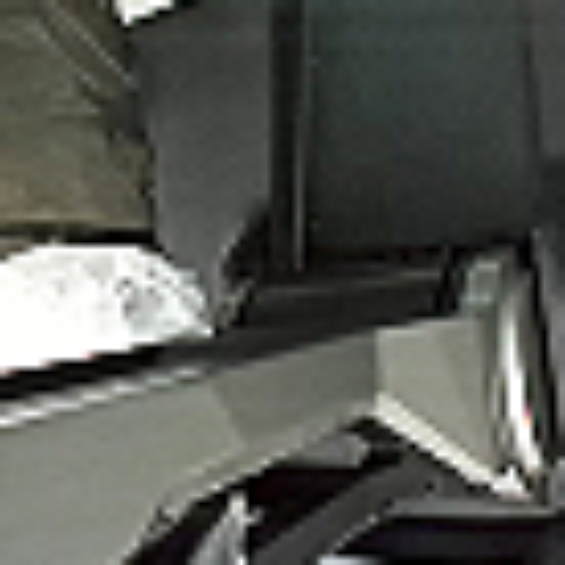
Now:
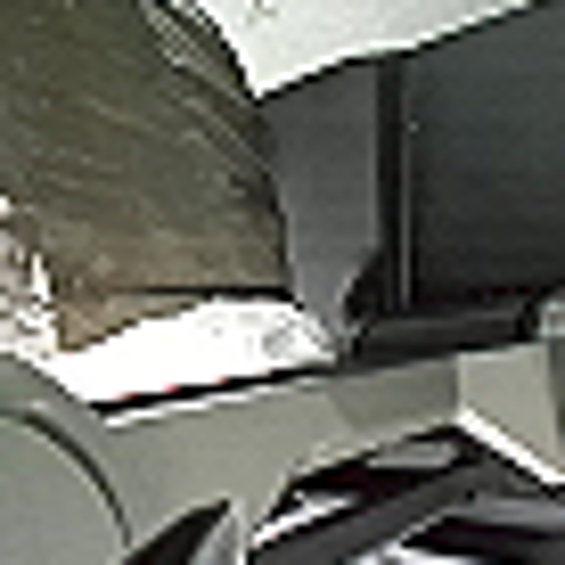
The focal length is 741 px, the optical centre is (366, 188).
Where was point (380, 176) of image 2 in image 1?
[272, 119]
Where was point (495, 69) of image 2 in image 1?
[408, 3]
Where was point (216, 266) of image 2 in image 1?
[54, 200]
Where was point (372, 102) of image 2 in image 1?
[265, 34]
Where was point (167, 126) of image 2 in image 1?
out of view
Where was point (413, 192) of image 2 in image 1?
[309, 140]
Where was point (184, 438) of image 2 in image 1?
out of view
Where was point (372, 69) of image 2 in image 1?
out of view
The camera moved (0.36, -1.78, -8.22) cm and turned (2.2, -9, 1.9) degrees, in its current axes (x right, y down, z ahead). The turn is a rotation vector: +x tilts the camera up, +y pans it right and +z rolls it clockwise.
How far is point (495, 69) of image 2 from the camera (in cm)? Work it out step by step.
Same point in image 1: (408, 3)
Lens distortion: small
With the camera's turn undone = (408, 3) rotated by (-2.2, 9, -1.9) degrees = (520, 26)
Parallax in y = 26 − 69 = -43 px
Pixels from centre = 26 − 188 = -162 px
Depth = (focal length × move down − pixels from centre × move ahead) ÷ parallax = (741 × (-1.78) − (-162) × (-8.22)) ÷ (-43) = (-1318.98 − 1331.64) ÷ (-43) = -2650.62 ÷ (-43) = 61.6 cm
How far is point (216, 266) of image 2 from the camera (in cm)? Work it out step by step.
Same point in image 1: (54, 200)
Lens distortion: small
With the camera's turn undone = (54, 200) rotated by (-2.2, 9, -1.9) degrees = (184, 235)
Parallax in x = 184 − 216 = -32 px
Pixels from centre = 184 − 366 = -182 px
Depth = (focal length × move right − pixels from centre × move ahead) ÷ parallax = (741 × 0.36 − (-182) × (-8.22)) ÷ (-32) = (266.76 − 1496.04) ÷ (-32) = -1229.28 ÷ (-32) = 38.4 cm
